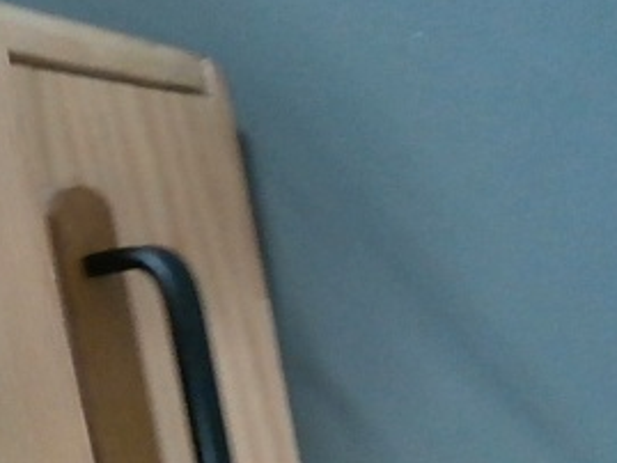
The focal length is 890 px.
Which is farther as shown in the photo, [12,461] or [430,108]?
[430,108]

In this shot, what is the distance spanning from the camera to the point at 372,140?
374 mm

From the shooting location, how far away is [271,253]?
0.39 metres

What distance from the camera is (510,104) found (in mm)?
354

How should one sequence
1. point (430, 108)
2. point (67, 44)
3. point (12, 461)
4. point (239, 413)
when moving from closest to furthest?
point (12, 461) → point (67, 44) → point (239, 413) → point (430, 108)

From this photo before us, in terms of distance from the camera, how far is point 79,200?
0.861ft

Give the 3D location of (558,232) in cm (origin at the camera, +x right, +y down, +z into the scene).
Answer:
(9.2, 0.2, 34.9)

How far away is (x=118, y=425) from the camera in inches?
10.13

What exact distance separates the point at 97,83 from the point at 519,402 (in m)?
0.20

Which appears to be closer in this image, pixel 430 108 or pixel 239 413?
pixel 239 413

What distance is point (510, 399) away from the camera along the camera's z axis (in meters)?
0.36

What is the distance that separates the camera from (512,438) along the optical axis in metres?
0.36

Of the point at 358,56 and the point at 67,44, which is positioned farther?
the point at 358,56

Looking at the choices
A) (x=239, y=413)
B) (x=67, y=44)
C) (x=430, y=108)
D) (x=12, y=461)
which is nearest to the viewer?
(x=12, y=461)

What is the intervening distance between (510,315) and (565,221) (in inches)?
1.59

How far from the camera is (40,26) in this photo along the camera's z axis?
0.27m

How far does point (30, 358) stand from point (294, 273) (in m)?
0.17

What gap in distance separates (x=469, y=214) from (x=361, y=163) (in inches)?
1.90

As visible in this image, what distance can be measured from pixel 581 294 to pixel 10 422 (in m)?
0.22

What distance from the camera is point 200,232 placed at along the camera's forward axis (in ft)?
1.11

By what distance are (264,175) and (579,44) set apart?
0.13 meters

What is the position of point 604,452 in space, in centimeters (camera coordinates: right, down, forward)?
(11.1, 8.5, 34.6)

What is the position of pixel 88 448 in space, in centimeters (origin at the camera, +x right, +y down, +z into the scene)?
(-6.2, 6.1, 24.1)
